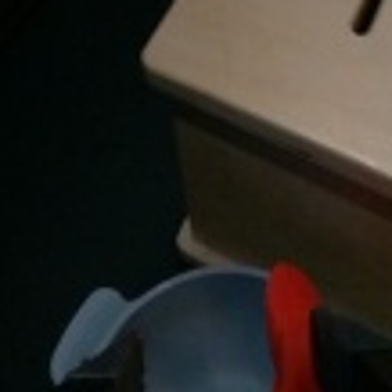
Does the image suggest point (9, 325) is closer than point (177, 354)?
No

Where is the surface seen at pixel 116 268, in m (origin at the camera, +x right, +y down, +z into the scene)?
(-0.044, 0.031, 0.318)

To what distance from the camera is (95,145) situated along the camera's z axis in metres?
0.361

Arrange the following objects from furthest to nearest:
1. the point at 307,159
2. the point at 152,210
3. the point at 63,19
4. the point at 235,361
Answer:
1. the point at 63,19
2. the point at 152,210
3. the point at 235,361
4. the point at 307,159

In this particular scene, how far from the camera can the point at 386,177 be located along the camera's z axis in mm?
197

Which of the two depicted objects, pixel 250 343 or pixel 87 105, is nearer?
pixel 250 343

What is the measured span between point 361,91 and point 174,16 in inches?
3.25

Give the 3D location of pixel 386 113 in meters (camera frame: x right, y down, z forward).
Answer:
(0.070, -0.023, 0.207)

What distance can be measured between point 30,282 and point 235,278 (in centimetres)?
13.5

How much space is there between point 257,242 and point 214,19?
83 millimetres

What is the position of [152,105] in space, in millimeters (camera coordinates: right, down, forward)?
(-28, -43, 369)

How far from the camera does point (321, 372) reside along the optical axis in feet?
0.445

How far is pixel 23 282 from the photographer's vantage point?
1.055 feet

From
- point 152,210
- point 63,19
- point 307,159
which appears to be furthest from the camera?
point 63,19

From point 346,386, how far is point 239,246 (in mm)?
169

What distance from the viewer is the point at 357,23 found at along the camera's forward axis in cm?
23.6

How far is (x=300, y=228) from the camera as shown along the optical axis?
0.249 metres

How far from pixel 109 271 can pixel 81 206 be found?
4.1cm

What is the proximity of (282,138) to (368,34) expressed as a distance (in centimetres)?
5.0

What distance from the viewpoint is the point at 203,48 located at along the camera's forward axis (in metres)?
0.234

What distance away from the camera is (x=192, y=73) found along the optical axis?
229 millimetres

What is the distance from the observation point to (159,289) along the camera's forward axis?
24.1 cm
